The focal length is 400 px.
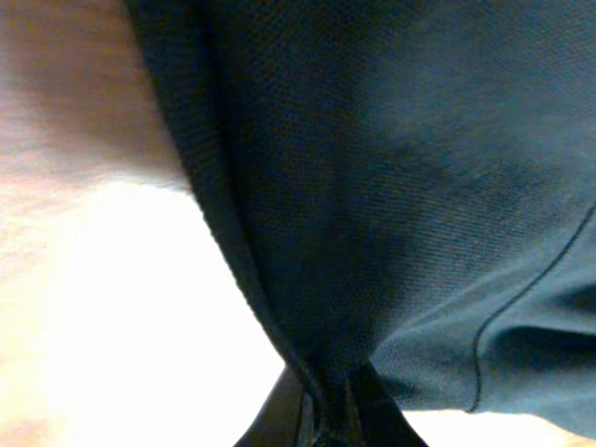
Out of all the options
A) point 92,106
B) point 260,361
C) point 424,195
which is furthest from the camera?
point 260,361

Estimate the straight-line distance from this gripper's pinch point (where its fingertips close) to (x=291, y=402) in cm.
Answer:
3.0

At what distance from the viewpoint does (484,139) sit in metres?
0.107

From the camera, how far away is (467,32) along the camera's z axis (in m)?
0.090

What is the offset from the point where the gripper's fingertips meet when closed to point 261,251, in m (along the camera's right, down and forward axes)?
(-0.015, -0.027, 0.006)

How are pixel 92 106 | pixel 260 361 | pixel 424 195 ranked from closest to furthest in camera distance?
pixel 92 106 → pixel 424 195 → pixel 260 361

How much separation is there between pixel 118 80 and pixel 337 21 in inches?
1.79

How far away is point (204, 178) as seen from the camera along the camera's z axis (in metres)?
0.094

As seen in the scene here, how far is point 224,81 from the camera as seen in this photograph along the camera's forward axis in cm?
8.6

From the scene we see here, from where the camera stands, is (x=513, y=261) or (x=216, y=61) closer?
(x=216, y=61)

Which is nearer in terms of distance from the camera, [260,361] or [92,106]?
[92,106]

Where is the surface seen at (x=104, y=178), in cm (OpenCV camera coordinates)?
(-4.2, -1.0, 9.2)

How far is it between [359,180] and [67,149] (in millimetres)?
65

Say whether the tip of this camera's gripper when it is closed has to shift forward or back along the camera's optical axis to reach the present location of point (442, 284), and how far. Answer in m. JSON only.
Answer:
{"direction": "forward", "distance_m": 0.022}

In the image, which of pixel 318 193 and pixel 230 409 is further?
pixel 230 409

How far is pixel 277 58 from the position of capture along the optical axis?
0.277 feet

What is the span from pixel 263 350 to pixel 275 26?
9.8 centimetres

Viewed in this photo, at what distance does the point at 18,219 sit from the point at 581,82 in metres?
0.142

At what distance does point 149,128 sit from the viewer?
0.289 feet

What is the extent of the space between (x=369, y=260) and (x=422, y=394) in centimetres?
8.3

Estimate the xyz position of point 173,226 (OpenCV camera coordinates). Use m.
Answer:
(-0.030, 0.001, 0.101)

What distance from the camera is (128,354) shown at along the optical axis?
0.123m

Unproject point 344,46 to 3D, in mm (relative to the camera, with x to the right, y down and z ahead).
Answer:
(10, -38, 87)

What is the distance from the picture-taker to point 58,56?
7.7cm

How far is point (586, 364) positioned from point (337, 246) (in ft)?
0.523

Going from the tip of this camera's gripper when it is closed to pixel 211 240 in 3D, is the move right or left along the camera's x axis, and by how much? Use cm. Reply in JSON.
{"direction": "left", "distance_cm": 2.8}

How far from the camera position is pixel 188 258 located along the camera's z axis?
0.108m
